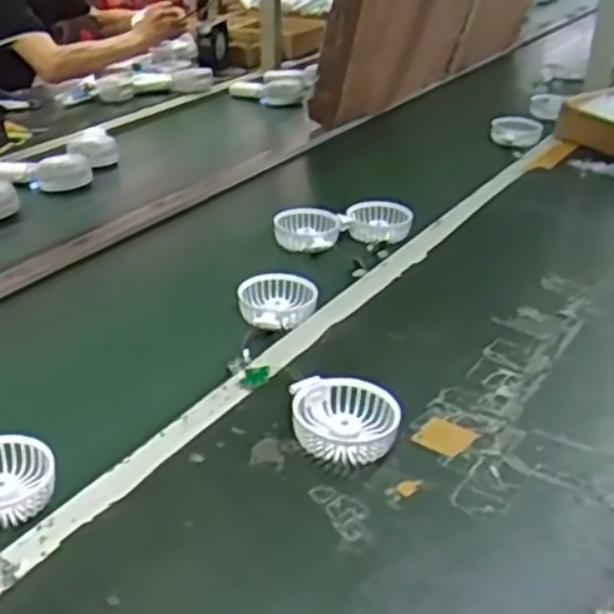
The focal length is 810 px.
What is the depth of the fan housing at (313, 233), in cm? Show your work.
Edges: (273, 229), (345, 229)
Real span ~ 10.1 cm
Apparent span = 345 - 273 = 72 px
Distance from the camera = focal length * real span / apparent span = 810 * 10.1 / 72 = 113.6 cm
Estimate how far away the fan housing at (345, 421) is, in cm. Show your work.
Edges: (291, 419), (401, 419)
Real span ~ 9.7 cm
Apparent span = 401 - 291 = 110 px
Distance from the camera = focal length * real span / apparent span = 810 * 9.7 / 110 = 71.4 cm
